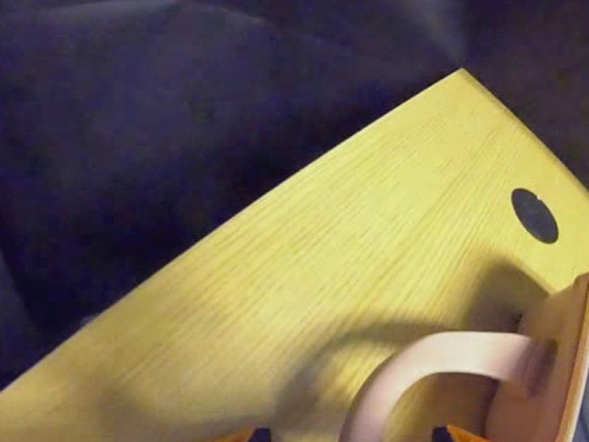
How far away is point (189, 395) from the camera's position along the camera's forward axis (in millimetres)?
147

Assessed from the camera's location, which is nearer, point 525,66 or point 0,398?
point 0,398

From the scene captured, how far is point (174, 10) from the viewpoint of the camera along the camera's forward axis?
0.961 feet

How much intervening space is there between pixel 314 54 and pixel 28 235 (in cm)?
30.3

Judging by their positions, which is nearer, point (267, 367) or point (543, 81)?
point (267, 367)

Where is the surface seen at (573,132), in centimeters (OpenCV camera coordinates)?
(26.2, -9.9, 35.7)

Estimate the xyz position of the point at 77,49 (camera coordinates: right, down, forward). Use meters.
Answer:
(-0.162, -0.140, 0.275)

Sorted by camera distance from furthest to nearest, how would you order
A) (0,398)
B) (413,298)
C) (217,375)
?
(413,298)
(217,375)
(0,398)

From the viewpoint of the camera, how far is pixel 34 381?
0.417 feet

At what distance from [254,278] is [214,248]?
0.074 feet

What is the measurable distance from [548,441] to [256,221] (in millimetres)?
163

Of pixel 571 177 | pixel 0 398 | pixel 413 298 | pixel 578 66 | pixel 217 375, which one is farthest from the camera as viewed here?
pixel 571 177

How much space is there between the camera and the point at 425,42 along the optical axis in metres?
0.37

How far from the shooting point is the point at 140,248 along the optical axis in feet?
1.26

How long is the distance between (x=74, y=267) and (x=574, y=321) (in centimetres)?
37.4

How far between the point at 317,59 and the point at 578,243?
0.961ft

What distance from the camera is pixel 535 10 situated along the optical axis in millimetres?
288

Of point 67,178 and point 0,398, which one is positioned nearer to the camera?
point 0,398

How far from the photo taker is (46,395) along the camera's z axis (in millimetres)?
126

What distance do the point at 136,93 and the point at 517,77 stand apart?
1.103ft

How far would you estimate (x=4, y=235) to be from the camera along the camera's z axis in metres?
0.32

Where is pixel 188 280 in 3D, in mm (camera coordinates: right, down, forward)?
(-43, 27, 174)

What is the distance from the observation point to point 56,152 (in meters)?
0.32
